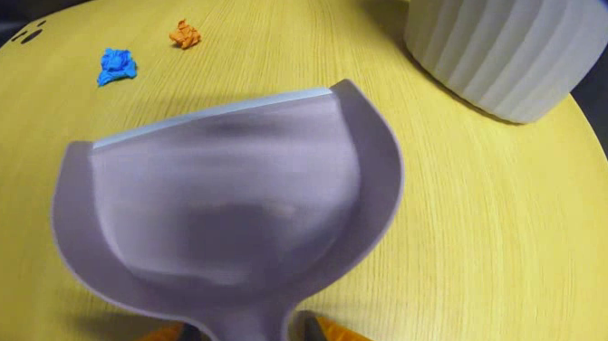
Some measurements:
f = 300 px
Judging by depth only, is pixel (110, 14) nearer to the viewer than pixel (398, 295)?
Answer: No
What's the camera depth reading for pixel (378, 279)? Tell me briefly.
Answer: Approximately 15.6 cm.
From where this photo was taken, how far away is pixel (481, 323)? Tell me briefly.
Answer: I'd estimate 14.4 cm.
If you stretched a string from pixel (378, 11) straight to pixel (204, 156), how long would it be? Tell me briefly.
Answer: Somewhere around 34.2 cm.
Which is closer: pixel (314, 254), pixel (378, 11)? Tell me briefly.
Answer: Going with pixel (314, 254).
